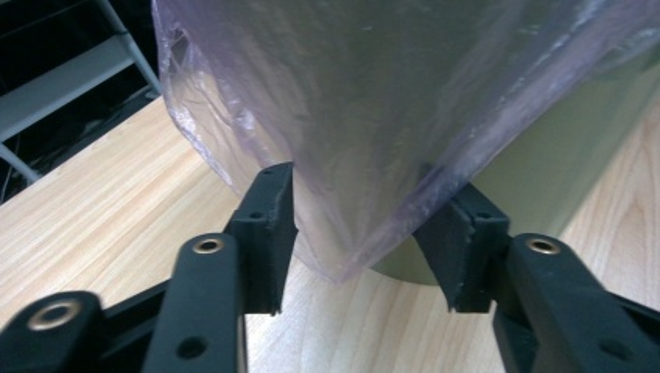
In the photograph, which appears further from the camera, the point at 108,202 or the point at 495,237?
the point at 108,202

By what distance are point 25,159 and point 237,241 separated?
216.3cm

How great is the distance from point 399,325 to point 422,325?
11 mm

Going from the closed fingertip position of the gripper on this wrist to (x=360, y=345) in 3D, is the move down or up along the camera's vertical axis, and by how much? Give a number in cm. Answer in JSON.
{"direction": "down", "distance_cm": 7.2}

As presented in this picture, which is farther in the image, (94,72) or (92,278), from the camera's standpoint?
(94,72)

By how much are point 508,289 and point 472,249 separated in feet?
0.036

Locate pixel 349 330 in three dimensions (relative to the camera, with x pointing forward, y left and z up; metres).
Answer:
(0.174, -0.010, -0.074)

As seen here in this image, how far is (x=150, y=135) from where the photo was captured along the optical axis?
1.197 feet

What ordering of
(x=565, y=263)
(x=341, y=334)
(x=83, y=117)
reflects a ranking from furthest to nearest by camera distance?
(x=83, y=117) → (x=341, y=334) → (x=565, y=263)

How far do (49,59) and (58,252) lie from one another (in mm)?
1859

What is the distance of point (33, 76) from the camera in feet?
5.144

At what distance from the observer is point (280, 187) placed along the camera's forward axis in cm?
9.5

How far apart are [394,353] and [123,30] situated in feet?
6.750

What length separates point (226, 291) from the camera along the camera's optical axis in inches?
2.37

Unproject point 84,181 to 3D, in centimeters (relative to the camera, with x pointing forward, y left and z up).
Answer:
(32.8, 24.0, 0.6)

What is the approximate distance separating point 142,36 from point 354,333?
2.116 m

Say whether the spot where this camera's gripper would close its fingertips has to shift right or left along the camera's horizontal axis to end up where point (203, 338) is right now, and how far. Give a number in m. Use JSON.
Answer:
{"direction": "left", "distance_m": 0.029}

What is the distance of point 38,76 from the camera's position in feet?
4.938

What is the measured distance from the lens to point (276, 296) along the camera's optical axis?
8.5 cm

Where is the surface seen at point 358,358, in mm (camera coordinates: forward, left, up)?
(164, -14, -84)

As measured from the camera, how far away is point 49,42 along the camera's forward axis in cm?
157.4

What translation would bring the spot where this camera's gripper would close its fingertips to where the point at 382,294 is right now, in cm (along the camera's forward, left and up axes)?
(7.0, -1.9, -5.1)

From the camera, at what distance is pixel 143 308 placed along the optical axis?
0.068m

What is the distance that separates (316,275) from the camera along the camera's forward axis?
200 mm

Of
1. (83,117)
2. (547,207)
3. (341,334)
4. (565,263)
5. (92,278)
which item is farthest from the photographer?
(83,117)

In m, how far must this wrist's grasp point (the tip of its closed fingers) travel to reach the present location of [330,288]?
0.095

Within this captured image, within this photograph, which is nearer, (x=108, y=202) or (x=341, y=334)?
(x=341, y=334)
